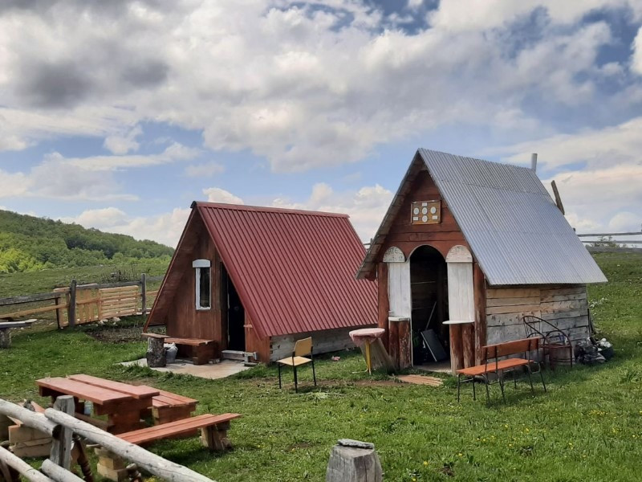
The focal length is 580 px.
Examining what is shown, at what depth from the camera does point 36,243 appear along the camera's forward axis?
1996 inches

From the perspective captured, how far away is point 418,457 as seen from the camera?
20.9ft

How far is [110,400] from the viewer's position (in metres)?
7.14

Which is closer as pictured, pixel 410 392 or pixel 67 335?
pixel 410 392

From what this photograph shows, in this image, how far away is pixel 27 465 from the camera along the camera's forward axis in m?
5.70

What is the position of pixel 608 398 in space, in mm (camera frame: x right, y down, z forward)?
(4406, 2415, 8945)

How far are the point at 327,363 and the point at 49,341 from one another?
9300 millimetres

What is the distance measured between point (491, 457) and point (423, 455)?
0.73 metres

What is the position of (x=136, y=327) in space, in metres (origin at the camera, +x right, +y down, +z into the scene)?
(-6.71, 3.15, 21.30)

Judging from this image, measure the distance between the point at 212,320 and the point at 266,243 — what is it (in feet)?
8.28

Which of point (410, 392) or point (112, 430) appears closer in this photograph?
point (112, 430)

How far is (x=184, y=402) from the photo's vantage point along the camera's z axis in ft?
26.2

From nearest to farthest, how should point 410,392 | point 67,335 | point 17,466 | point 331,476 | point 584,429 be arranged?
point 331,476, point 17,466, point 584,429, point 410,392, point 67,335

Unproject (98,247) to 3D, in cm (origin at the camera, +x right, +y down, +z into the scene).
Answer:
(-2049, 55, 5375)

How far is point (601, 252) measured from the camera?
26.0 m

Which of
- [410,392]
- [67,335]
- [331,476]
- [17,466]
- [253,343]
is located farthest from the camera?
[67,335]

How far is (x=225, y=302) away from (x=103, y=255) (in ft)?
131

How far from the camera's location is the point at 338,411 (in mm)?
8820

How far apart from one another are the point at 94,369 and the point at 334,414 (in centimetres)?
795

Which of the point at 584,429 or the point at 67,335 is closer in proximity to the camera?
the point at 584,429

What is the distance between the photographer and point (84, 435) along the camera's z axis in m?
5.48

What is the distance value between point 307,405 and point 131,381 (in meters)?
5.21

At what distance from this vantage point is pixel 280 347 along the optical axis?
46.9 ft
